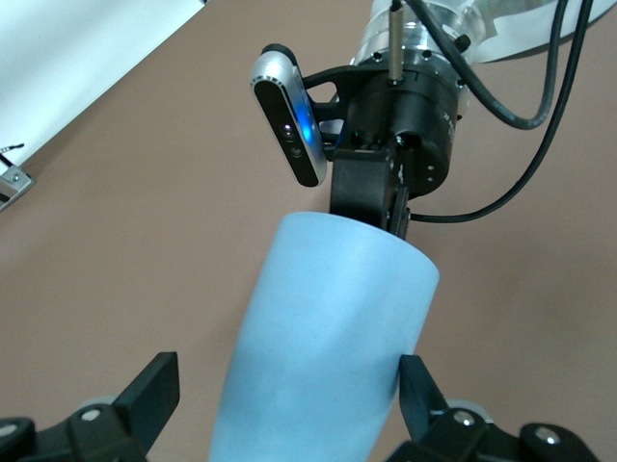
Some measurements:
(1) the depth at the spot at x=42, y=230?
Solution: 52.4 centimetres
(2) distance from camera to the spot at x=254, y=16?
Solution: 64.4 centimetres
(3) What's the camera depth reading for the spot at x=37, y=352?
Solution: 48.0 centimetres
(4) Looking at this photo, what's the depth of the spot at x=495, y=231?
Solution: 55.8 centimetres
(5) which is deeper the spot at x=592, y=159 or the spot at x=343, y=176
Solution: the spot at x=592, y=159
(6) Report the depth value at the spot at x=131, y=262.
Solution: 51.8 centimetres
